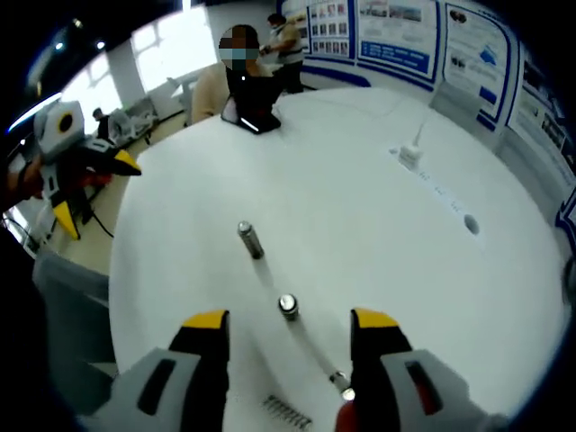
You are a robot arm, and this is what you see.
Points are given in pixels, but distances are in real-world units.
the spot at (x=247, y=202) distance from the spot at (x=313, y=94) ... 573 mm.
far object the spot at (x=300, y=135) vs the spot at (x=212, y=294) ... The spot at (x=300, y=135).
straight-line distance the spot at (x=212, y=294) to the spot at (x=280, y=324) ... 83 mm.
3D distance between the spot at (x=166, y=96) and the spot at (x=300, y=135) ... 4274 mm.
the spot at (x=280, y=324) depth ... 168 mm.
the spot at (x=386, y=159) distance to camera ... 311 mm.
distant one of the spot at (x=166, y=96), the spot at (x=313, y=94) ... The spot at (x=166, y=96).
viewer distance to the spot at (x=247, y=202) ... 269 mm.
